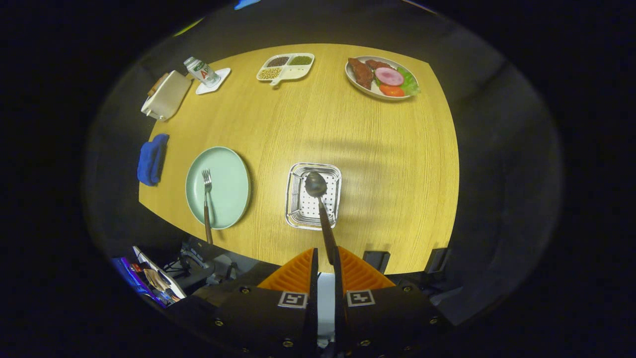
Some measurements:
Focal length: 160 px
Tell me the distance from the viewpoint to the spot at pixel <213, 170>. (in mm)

344 millimetres

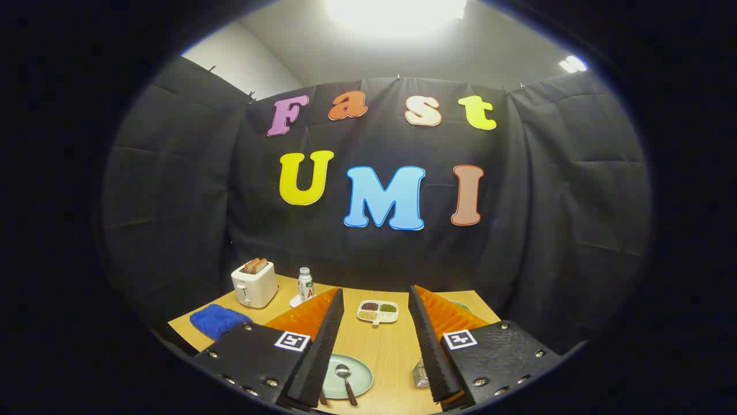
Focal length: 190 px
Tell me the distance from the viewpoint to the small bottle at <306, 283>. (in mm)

649 millimetres

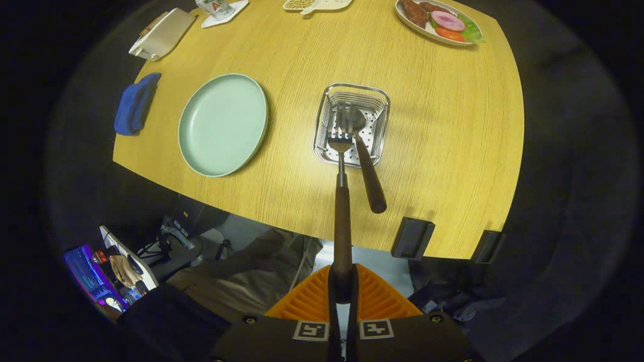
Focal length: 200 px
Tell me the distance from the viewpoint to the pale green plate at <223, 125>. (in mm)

345 millimetres

